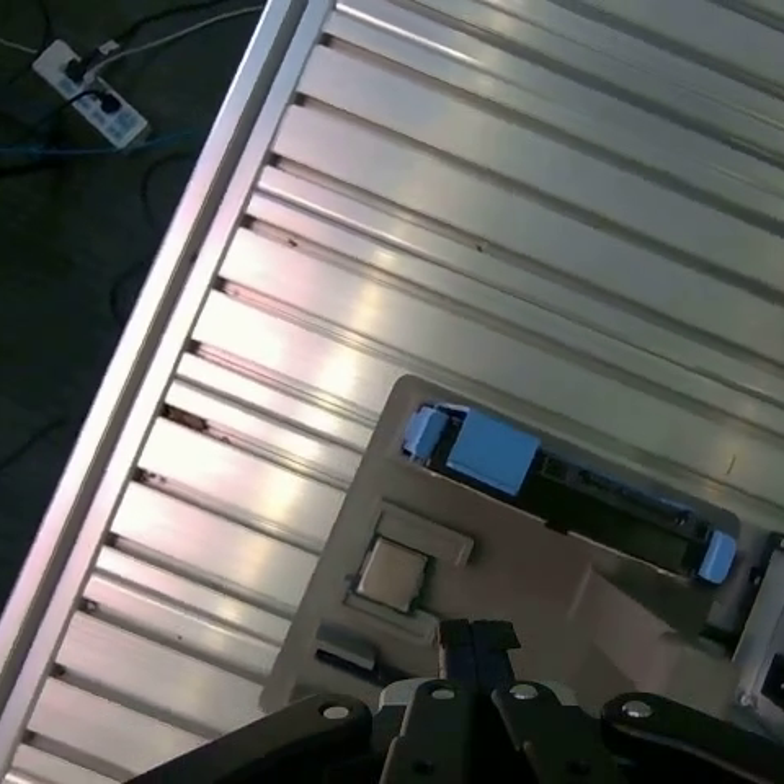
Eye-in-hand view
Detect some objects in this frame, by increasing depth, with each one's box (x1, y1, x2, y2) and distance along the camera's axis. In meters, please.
square silver processor chip: [356, 537, 428, 612]; 0.355 m
white power strip: [33, 41, 149, 149]; 1.202 m

